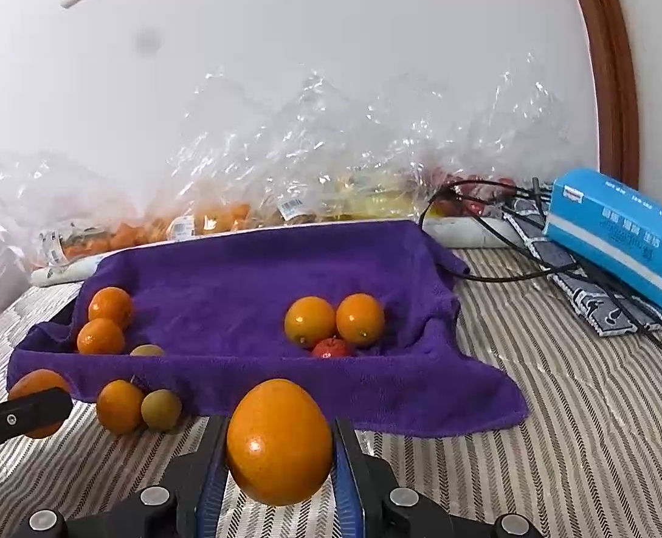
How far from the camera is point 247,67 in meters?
0.473

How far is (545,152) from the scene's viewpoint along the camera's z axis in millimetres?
460

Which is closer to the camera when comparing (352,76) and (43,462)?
(43,462)

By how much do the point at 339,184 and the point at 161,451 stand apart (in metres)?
0.319

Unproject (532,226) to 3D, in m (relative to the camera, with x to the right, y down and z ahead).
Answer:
(0.197, -0.048, 0.328)

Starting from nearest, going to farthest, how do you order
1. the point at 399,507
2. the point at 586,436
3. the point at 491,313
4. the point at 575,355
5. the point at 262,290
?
the point at 399,507
the point at 586,436
the point at 575,355
the point at 491,313
the point at 262,290

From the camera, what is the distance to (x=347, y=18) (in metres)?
0.438

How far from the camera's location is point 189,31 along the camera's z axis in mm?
449

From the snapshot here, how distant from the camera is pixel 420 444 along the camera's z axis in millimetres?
170

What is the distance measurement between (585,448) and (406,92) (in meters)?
0.414

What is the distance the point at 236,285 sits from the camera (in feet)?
1.134

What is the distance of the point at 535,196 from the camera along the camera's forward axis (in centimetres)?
35.1

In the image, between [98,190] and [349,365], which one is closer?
[349,365]

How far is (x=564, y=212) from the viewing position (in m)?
0.275

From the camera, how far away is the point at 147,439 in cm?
18.7

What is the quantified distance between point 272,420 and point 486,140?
0.437 m

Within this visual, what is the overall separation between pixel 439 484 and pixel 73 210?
1.861 feet

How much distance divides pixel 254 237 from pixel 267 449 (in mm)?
305

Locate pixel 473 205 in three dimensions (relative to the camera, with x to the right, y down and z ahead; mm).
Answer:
(148, -69, 367)

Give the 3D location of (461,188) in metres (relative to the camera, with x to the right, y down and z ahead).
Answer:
(0.142, -0.090, 0.384)

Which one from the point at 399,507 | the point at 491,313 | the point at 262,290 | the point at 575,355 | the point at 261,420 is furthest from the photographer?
the point at 262,290

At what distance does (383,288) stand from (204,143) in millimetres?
332

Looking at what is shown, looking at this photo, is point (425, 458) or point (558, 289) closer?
point (425, 458)
